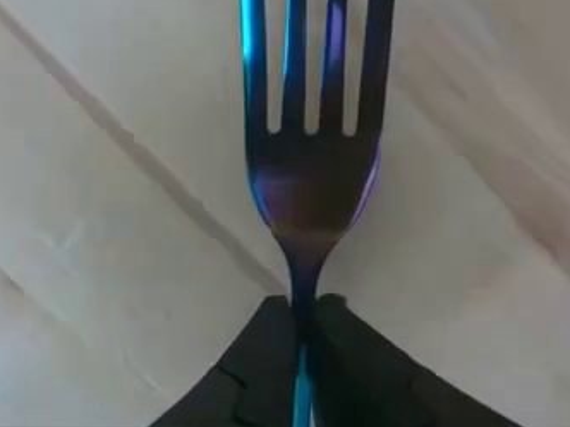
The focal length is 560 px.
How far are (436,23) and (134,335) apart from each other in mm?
89

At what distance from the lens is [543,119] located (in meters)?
0.108

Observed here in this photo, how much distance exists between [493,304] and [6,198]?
0.105 metres

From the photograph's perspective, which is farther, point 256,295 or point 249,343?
point 256,295

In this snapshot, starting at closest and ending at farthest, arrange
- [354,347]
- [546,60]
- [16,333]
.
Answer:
1. [354,347]
2. [546,60]
3. [16,333]

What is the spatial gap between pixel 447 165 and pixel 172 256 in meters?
0.059

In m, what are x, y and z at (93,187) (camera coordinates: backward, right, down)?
(-0.115, -0.040, -0.005)

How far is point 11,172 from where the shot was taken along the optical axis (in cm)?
11.4

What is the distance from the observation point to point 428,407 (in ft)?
0.213

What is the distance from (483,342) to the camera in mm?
121

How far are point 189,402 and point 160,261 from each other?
5.7 centimetres

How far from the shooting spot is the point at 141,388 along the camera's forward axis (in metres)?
0.128

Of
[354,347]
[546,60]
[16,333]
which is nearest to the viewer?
[354,347]

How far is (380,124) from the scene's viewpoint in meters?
0.101

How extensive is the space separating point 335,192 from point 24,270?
7.1 cm

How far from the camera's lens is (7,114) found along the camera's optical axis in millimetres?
111

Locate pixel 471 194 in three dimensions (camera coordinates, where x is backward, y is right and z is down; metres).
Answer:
(-0.112, 0.036, -0.004)

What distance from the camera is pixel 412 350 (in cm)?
12.2

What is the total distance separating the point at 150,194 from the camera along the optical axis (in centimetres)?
11.5

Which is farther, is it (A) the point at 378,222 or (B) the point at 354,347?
(A) the point at 378,222

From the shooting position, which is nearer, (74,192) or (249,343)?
(249,343)

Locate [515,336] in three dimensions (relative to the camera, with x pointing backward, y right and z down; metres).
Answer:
(-0.120, 0.048, 0.026)

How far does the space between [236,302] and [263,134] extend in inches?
1.56
